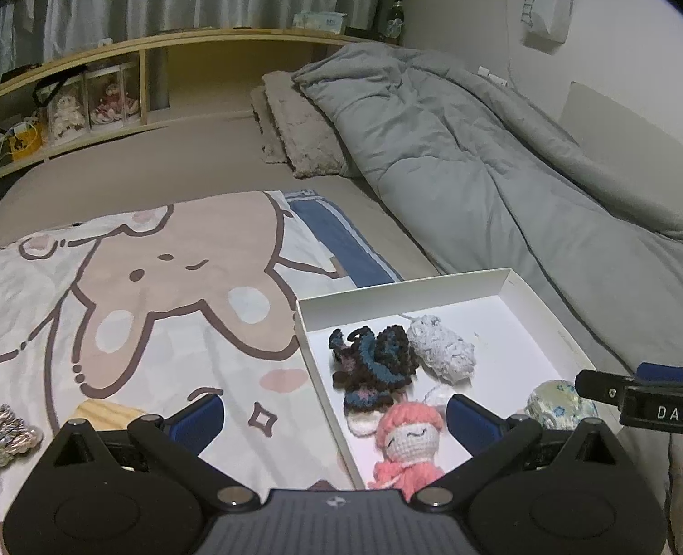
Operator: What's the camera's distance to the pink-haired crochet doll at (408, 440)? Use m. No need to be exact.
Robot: Looks like 0.23 metres.
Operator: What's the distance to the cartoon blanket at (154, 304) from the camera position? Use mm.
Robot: Maybe 358 millimetres.
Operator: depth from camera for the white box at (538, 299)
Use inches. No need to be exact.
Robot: Close to 16 inches.
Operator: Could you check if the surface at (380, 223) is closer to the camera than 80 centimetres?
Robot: yep
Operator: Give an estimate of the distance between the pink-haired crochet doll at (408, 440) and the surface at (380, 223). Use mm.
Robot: My estimate is 440 millimetres.
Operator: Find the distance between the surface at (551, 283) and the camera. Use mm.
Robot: Looks like 407 millimetres.
